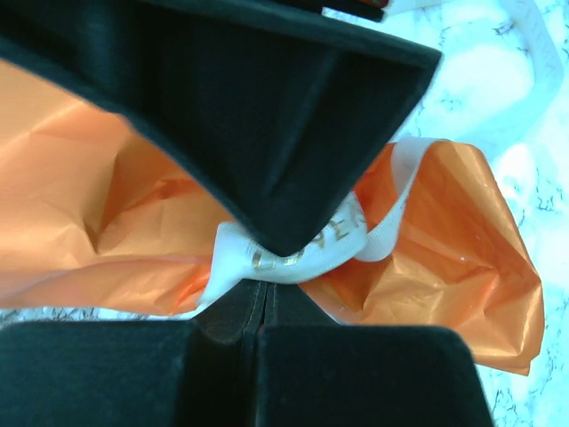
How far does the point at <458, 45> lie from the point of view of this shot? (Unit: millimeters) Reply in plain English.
About 234 mm from the camera.

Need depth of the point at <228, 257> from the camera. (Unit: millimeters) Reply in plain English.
Depth: 111 mm.

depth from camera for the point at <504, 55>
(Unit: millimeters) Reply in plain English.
The depth is 227 mm.

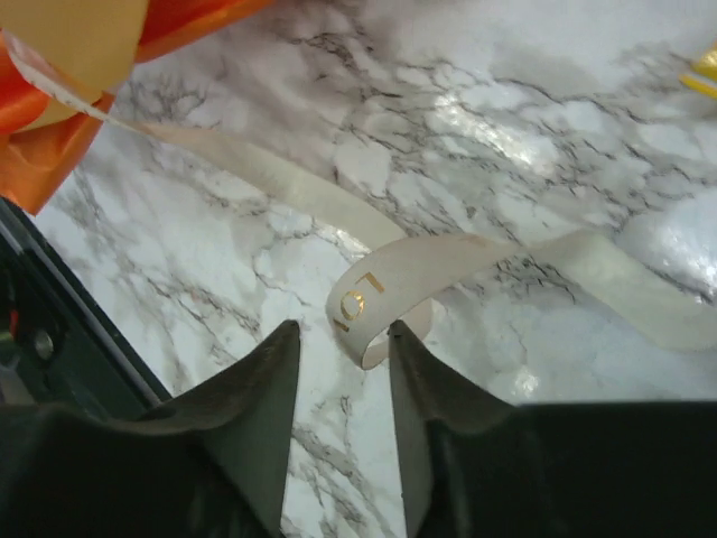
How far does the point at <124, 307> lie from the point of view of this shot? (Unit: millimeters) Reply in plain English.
About 397 mm from the camera.

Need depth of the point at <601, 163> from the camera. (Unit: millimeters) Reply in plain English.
Depth: 217 mm.

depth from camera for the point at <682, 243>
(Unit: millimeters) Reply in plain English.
The depth is 204 mm.

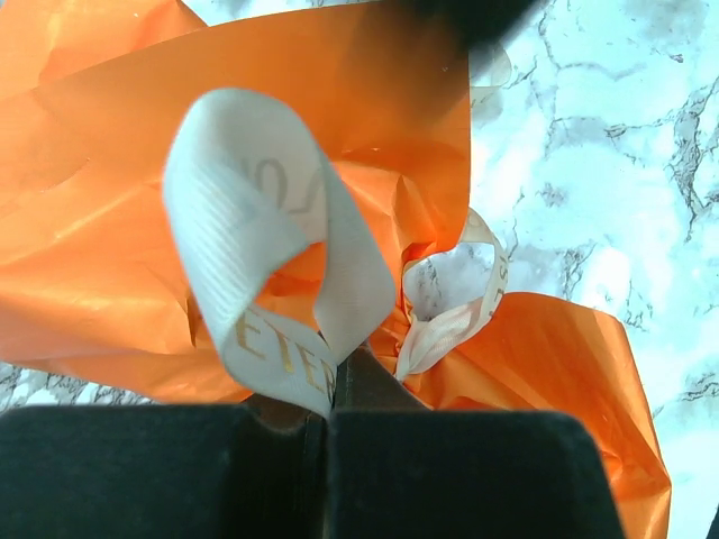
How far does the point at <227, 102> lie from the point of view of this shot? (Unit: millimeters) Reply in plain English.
About 62 mm from the camera.

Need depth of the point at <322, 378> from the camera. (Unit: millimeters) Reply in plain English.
Depth: 92 mm.

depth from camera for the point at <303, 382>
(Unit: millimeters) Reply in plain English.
The depth is 85 mm.

